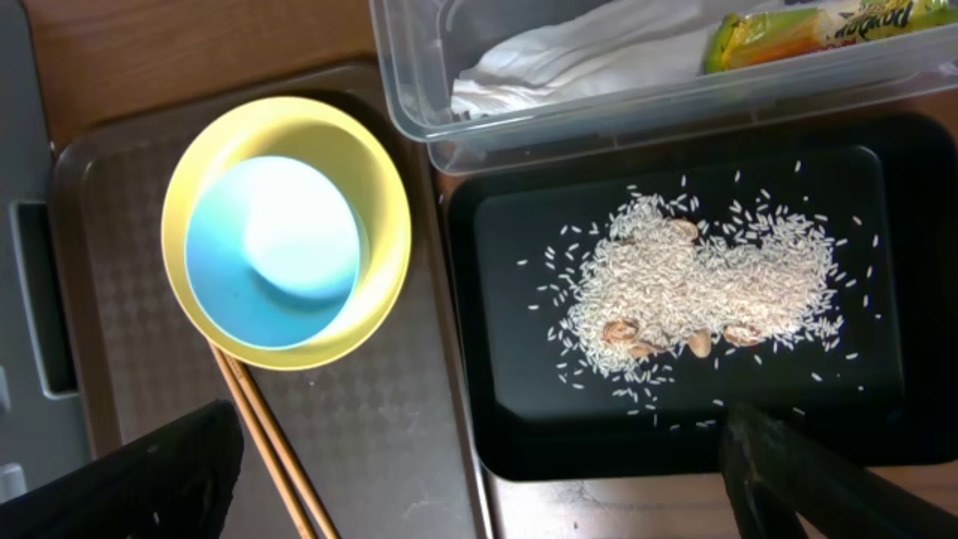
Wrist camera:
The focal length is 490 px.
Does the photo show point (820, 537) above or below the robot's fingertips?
below
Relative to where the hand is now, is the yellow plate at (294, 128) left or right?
left
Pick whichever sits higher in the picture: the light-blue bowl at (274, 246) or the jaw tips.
the light-blue bowl at (274, 246)
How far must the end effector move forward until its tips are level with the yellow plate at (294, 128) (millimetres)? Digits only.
276
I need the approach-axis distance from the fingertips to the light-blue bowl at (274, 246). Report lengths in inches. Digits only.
9.9
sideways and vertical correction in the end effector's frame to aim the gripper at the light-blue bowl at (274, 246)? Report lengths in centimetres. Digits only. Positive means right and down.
[-14.6, 6.0]
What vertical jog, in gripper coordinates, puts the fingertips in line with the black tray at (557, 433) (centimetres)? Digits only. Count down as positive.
16.6
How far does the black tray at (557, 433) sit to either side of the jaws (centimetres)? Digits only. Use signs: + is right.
5.5
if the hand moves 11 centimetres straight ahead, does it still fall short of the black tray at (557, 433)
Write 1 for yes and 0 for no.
1
